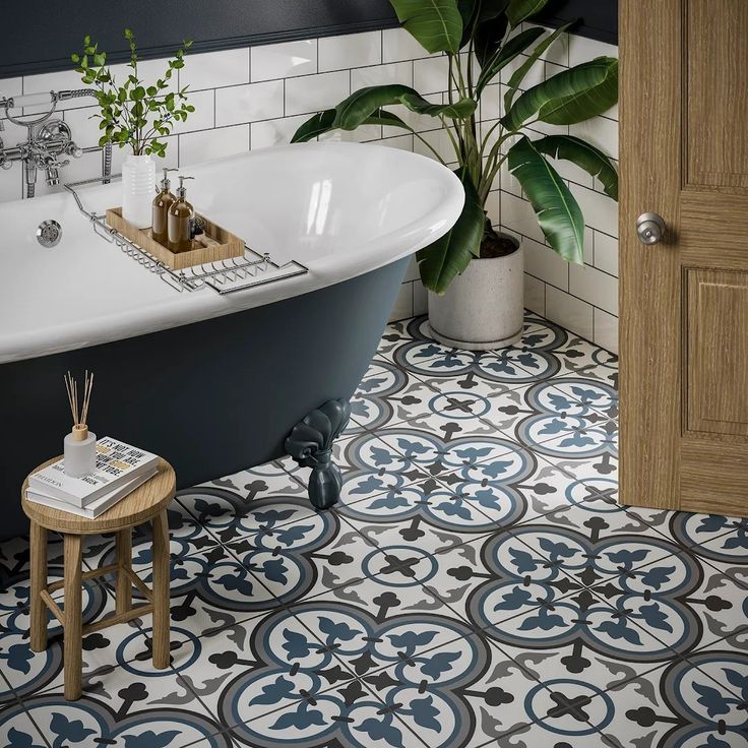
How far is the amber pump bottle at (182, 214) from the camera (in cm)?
345.9
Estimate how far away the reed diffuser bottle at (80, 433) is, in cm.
270.7
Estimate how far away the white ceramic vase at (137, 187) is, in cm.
364.6
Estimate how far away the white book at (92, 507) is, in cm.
267.8
